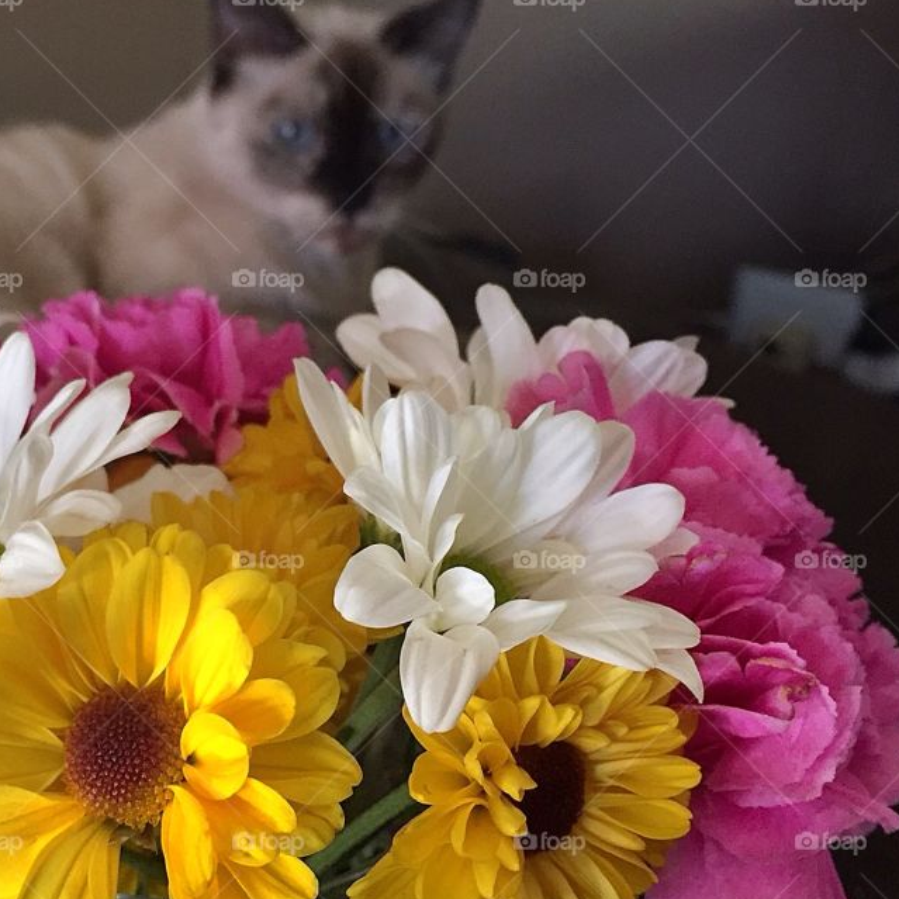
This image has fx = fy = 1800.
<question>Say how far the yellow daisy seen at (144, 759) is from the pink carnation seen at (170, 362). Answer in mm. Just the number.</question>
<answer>90</answer>
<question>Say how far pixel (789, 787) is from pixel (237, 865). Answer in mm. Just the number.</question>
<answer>82</answer>
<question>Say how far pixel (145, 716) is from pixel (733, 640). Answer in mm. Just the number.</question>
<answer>87</answer>
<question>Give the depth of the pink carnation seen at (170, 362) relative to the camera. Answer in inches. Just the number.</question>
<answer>12.6</answer>
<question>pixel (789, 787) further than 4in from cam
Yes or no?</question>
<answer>yes</answer>
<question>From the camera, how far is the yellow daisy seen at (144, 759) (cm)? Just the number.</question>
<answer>25.4</answer>
